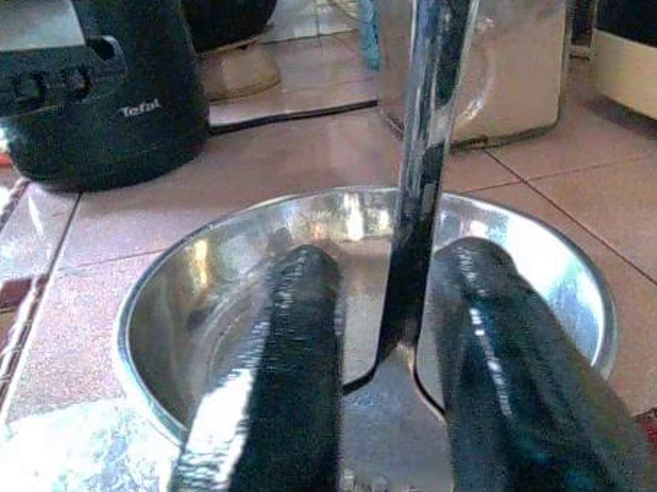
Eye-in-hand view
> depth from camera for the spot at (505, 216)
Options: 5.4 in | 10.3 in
10.3 in
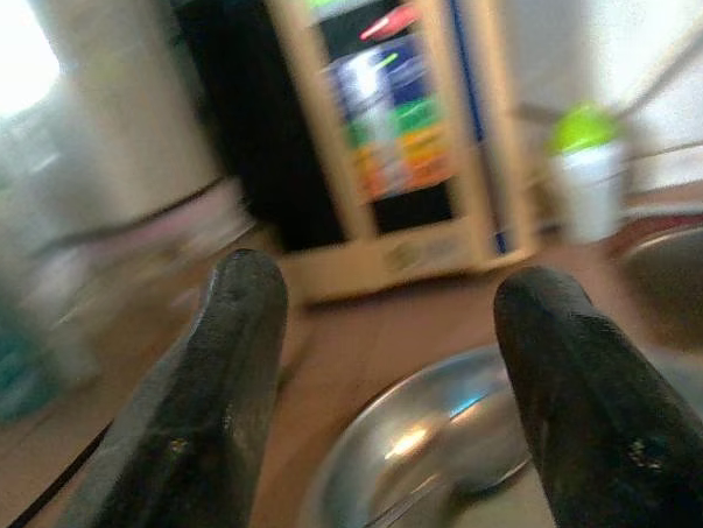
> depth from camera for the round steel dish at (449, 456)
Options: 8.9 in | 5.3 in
8.9 in
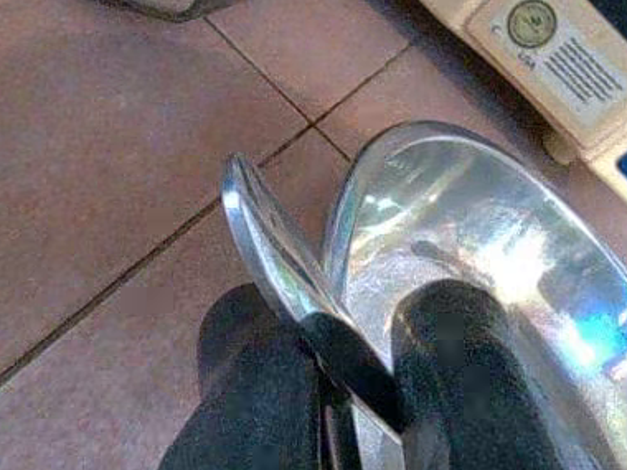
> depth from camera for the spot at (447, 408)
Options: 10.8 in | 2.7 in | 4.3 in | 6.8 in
2.7 in
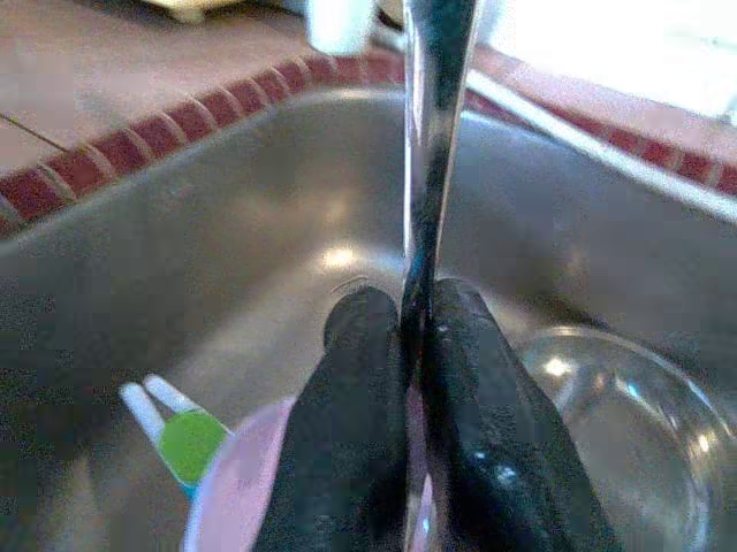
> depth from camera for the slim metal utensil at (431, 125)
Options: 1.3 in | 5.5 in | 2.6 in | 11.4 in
2.6 in
